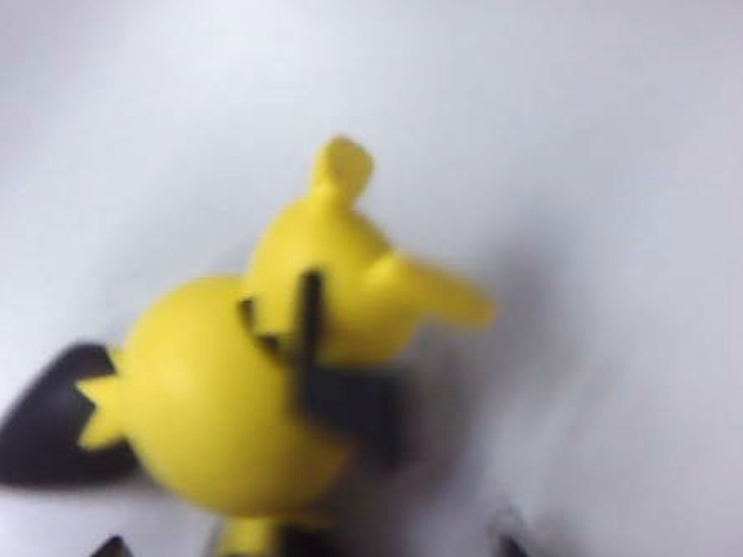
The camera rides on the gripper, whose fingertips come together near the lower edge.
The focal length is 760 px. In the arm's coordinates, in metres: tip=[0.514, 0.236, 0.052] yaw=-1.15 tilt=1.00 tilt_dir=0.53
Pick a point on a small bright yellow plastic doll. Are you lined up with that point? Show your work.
Small bright yellow plastic doll: at (278, 386)
Where the gripper would land, going straight down: (315, 546)
Offset right in the picture ≈ -0.001 m
Offset up in the picture ≈ 0.017 m
Picture right, in the arm's axes = (cos(yaw), sin(yaw)) = (cos(-1.15), sin(-1.15)) = (0.408, -0.913)
Picture up, in the arm's axes = (-sin(yaw), cos(yaw)) = (0.913, 0.408)
Move = offset right · picture right + offset up · picture up = -0.001 · (0.408, -0.913) + 0.017 · (0.913, 0.408) = (0.015, 0.008) m
Goal = tip + move = (0.514, 0.236) + (0.015, 0.008) = (0.529, 0.244) m
Distance to move = √(0.015² + 0.008²) = 0.017 m
Lined up (within 0.02 m)? 0.017 < 0.02, so yes
